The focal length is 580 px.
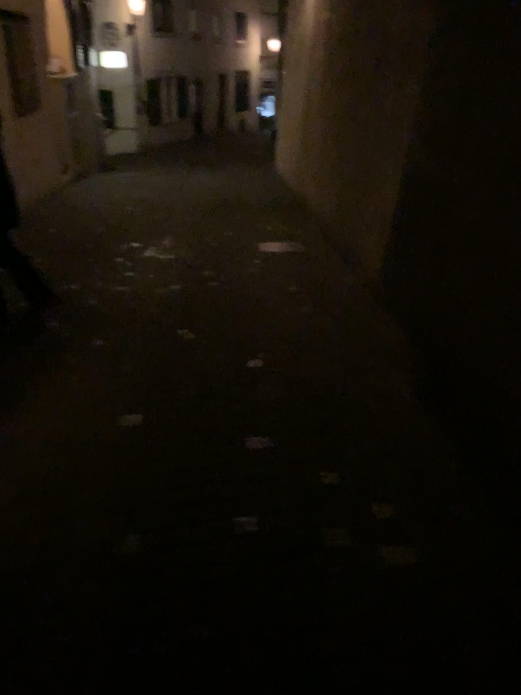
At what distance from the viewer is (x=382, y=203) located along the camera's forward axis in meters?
4.11

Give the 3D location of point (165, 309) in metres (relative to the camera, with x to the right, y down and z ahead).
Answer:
(-0.70, -0.23, 4.33)

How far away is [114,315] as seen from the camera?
13.8 feet

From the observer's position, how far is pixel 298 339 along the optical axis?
3.71 metres

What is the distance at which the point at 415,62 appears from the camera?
350 cm

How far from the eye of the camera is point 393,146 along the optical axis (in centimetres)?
398

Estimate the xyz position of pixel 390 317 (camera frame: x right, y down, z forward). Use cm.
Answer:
(88, -15, 388)

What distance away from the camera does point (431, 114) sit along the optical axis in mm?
3023

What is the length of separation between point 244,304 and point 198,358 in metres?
1.09

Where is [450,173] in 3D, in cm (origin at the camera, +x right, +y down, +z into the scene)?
(83, -72, 251)

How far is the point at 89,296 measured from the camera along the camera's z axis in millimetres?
4617

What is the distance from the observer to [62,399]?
2930mm

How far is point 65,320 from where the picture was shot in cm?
403

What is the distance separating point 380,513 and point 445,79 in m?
2.06
